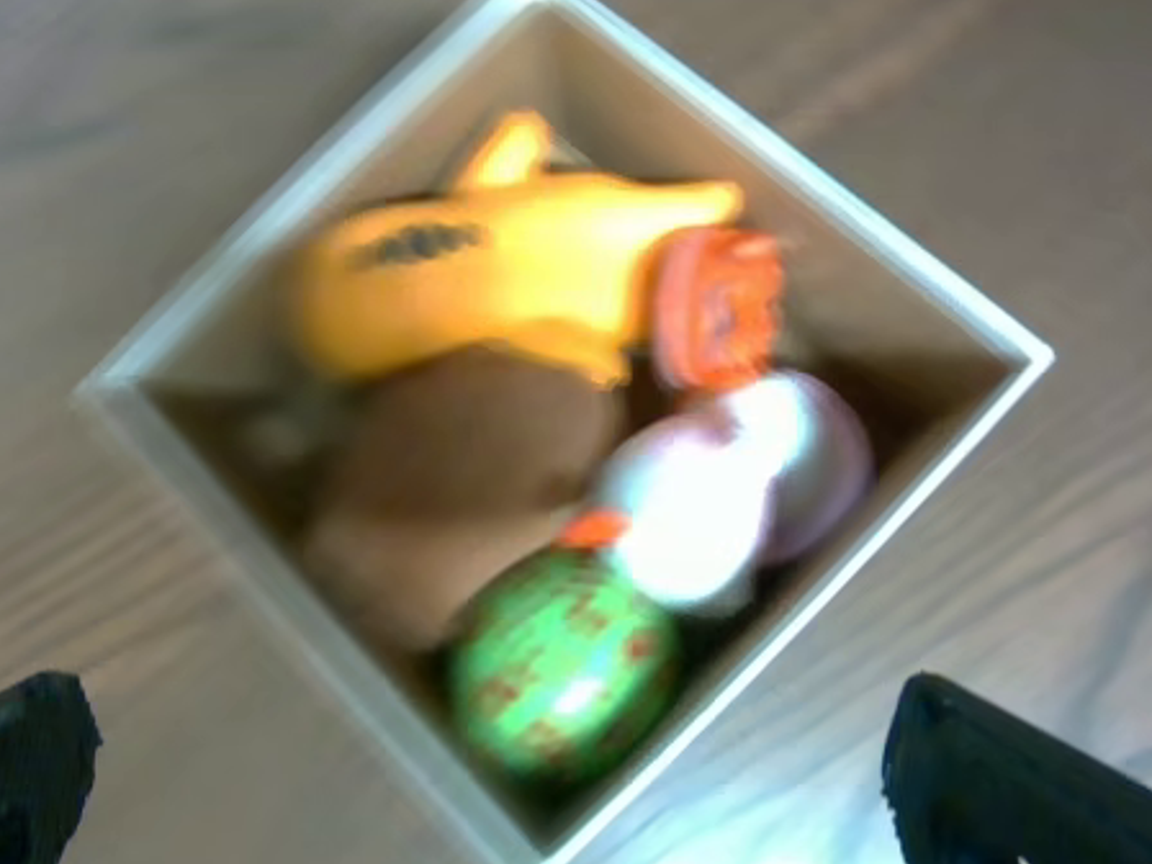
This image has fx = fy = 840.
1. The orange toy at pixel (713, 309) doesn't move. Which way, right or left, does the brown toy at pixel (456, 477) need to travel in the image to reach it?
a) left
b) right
b) right
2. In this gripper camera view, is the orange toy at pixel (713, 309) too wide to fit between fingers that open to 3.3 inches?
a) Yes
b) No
b) No
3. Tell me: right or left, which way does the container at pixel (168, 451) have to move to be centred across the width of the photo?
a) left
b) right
b) right
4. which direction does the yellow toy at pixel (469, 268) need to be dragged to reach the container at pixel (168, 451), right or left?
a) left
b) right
a) left
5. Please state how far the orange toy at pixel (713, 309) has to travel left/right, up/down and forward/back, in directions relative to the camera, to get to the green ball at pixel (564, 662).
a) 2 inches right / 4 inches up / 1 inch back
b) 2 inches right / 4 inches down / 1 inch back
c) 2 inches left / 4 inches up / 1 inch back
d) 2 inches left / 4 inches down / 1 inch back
d) 2 inches left / 4 inches down / 1 inch back
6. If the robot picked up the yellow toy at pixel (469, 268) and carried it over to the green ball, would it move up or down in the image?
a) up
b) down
b) down
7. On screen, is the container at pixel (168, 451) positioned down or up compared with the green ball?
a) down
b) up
b) up
